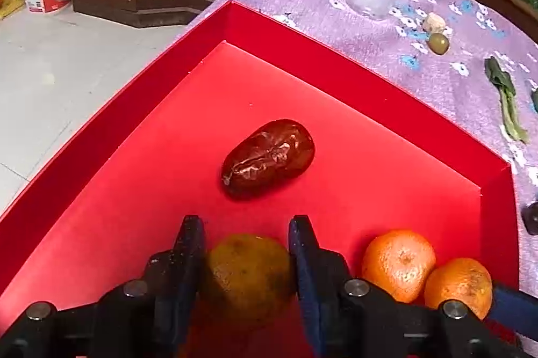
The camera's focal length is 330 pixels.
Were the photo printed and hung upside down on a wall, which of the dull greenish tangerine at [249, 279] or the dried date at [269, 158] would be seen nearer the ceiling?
The dull greenish tangerine.
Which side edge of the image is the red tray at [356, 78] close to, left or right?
Right.
